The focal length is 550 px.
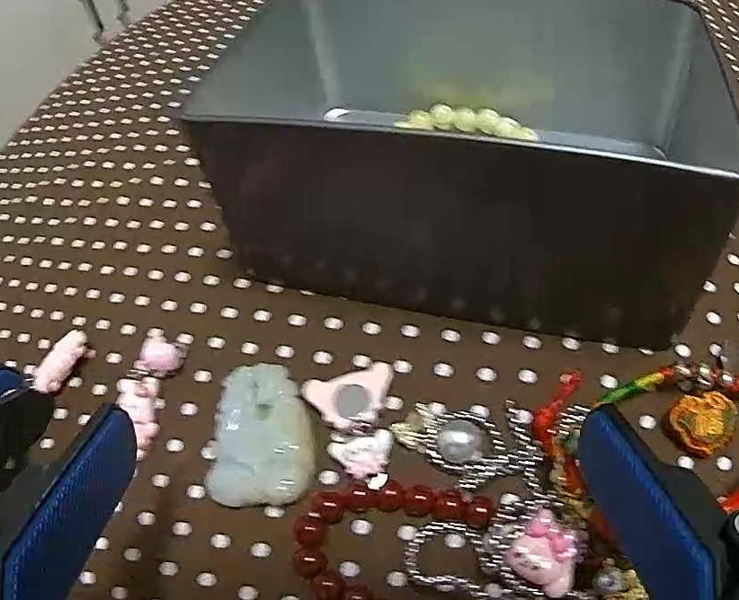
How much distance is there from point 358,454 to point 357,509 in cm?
1.5

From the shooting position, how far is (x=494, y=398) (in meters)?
0.149

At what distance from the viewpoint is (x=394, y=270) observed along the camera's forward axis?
0.155 metres

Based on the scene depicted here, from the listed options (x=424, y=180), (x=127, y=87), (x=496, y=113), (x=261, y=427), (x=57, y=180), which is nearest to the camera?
(x=424, y=180)

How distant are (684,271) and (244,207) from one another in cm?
11.9

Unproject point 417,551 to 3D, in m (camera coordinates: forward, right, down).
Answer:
(0.127, 0.012, 0.062)

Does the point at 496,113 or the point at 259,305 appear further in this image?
the point at 496,113

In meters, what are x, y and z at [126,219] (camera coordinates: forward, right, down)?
(0.211, -0.100, -0.032)

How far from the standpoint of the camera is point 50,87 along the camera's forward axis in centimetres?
69.4

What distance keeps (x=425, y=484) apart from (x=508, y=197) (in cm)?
7.4

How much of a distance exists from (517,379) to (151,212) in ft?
0.505

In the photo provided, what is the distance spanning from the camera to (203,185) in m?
0.216

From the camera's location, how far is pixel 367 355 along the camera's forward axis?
16.2 centimetres

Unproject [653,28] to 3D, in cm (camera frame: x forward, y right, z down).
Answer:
(15.4, 9.7, -9.0)

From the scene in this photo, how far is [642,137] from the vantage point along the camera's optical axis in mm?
193

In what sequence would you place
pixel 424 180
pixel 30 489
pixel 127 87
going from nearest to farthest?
pixel 30 489 → pixel 424 180 → pixel 127 87

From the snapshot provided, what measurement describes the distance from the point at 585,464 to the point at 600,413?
0.039 feet

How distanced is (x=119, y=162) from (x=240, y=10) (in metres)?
0.149

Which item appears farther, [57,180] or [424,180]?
[57,180]

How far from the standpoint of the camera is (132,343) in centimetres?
17.5

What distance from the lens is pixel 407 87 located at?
0.209 metres

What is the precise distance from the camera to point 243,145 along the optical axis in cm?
13.1

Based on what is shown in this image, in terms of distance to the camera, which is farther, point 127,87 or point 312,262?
point 127,87
